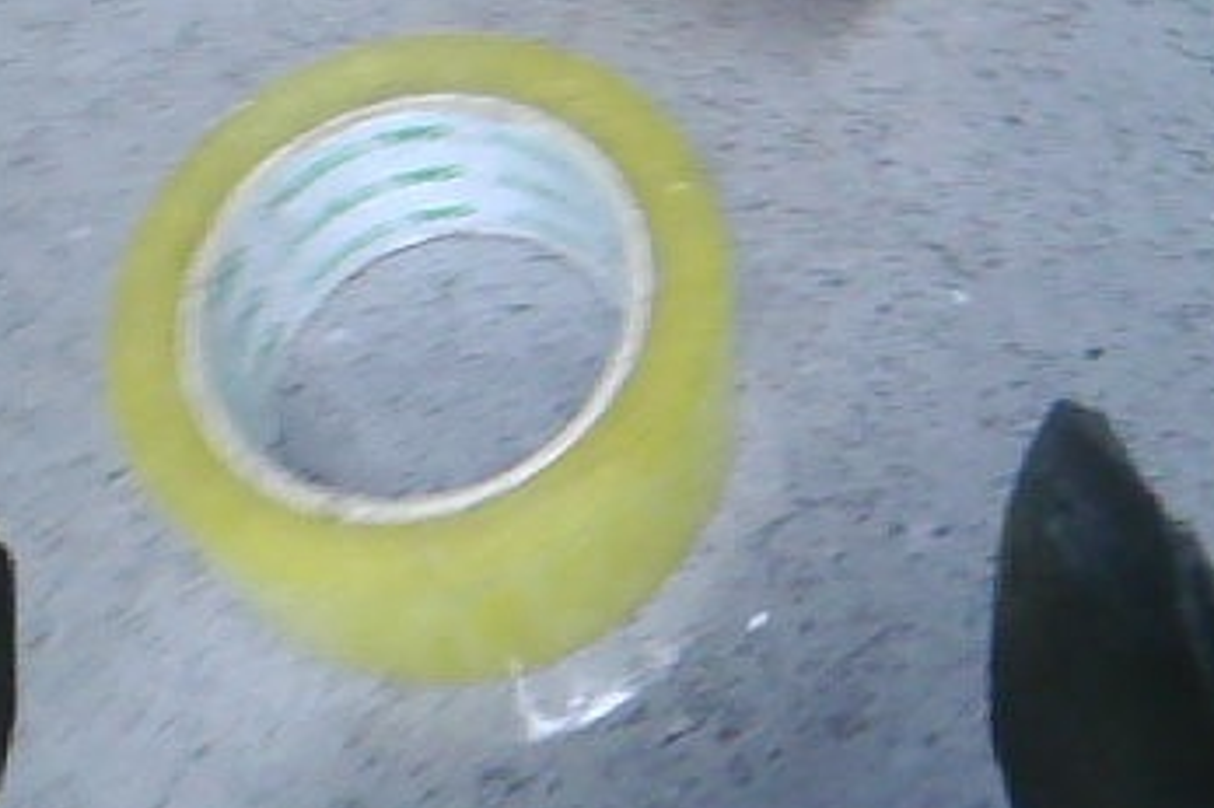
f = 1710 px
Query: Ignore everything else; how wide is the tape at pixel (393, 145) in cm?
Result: 10.7 centimetres
